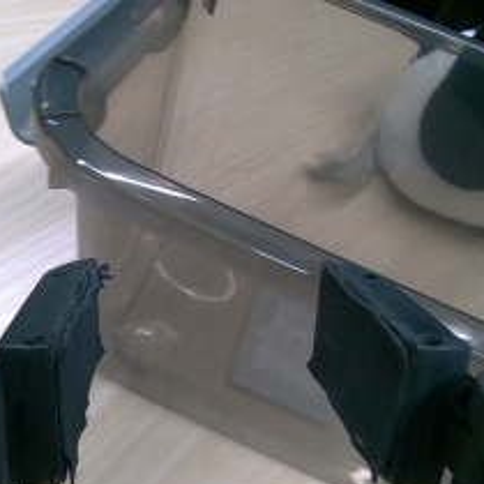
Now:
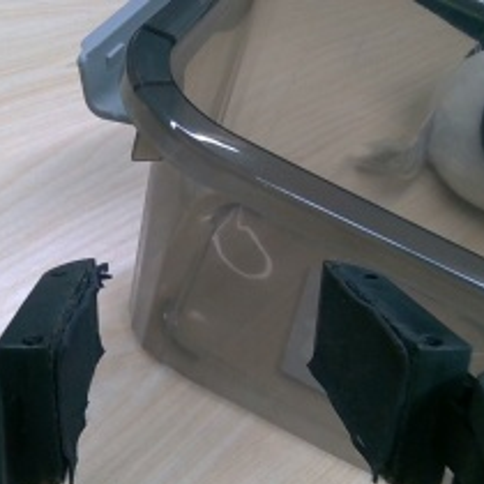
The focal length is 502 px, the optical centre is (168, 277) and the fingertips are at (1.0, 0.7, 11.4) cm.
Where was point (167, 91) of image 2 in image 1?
[73, 123]
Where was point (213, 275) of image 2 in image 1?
[157, 293]
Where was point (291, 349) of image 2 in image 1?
[241, 360]
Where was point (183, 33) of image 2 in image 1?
[95, 62]
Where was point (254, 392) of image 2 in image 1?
[204, 405]
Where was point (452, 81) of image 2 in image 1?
[395, 89]
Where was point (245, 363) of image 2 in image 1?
[195, 376]
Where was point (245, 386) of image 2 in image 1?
[195, 398]
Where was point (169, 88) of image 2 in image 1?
[75, 120]
